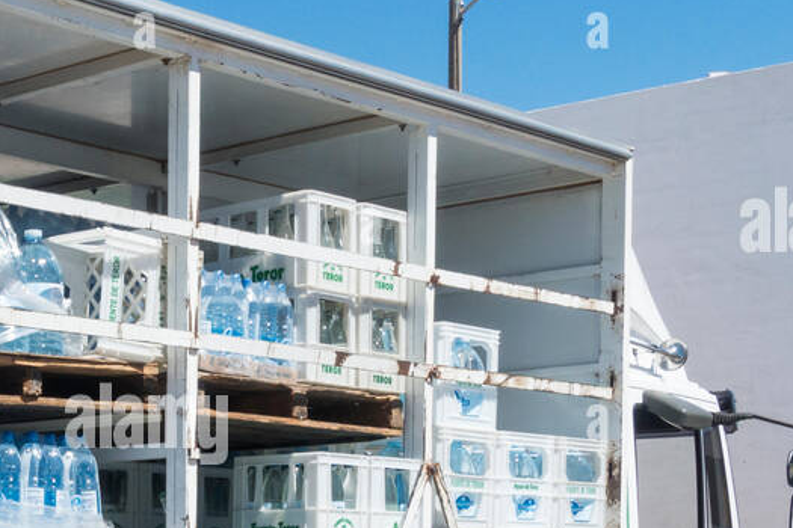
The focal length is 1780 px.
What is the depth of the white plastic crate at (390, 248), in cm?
694.5
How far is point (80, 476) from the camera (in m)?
5.879
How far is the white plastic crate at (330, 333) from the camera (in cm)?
670.3
